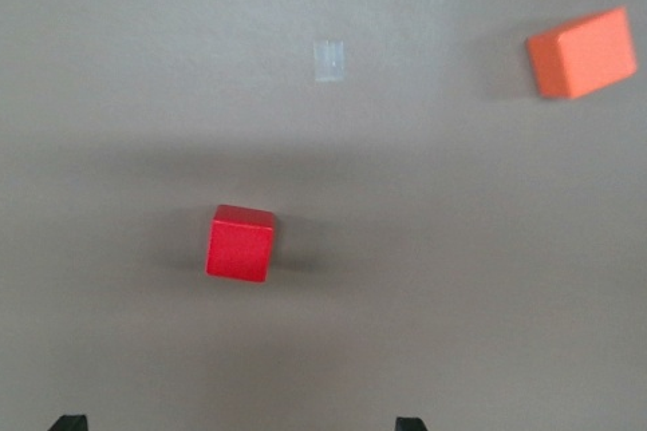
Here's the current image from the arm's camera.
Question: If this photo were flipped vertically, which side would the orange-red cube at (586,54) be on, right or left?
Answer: right

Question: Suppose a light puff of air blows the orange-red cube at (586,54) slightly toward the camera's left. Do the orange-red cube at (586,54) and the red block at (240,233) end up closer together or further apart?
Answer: closer together

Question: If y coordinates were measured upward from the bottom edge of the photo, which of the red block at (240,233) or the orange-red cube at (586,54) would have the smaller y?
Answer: the red block

